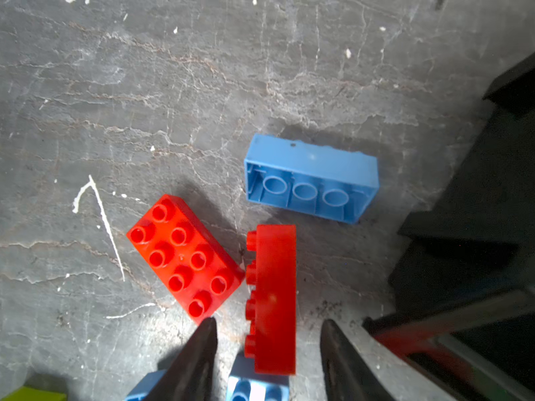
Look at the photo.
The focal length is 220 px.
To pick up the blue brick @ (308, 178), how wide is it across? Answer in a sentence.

The real-world width of the blue brick @ (308, 178) is close to 3.6 centimetres.

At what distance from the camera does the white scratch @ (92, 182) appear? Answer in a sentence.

The depth of the white scratch @ (92, 182) is 15.0 centimetres.

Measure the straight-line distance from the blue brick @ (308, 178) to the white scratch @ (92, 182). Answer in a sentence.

Measured in 3D, the distance from the blue brick @ (308, 178) to the white scratch @ (92, 182) is 14.3 centimetres.

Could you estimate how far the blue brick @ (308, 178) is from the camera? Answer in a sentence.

From the viewpoint of this photo, the blue brick @ (308, 178) is 11.4 centimetres away.

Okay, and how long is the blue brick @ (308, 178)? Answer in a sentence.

The longest visible dimension of the blue brick @ (308, 178) is 6.3 centimetres.

